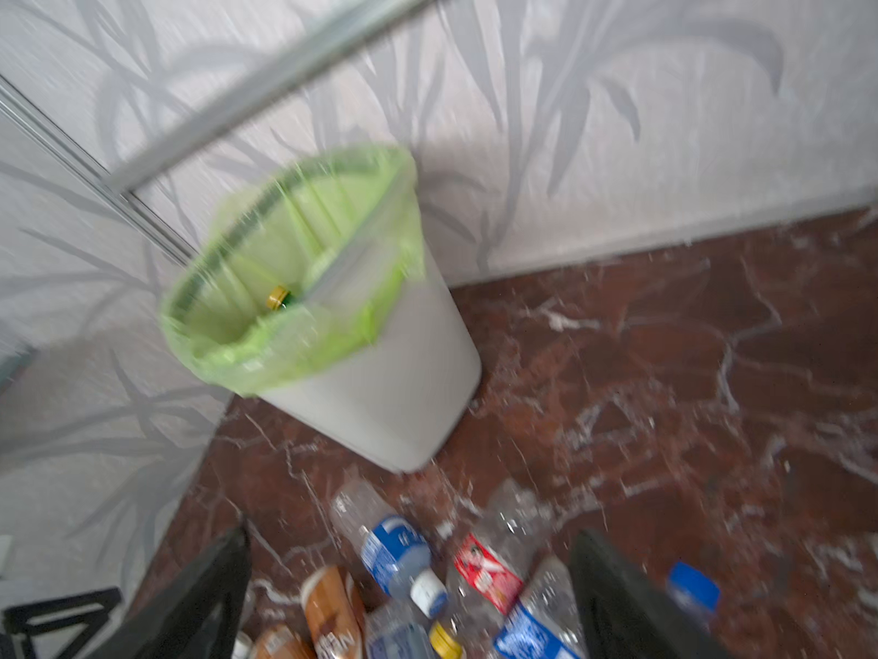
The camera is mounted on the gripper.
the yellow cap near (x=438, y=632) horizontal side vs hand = right
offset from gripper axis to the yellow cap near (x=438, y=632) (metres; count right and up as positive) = (0.033, -0.297)
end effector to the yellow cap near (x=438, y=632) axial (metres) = 0.126
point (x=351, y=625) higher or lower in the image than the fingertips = lower
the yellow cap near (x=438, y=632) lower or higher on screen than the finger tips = lower
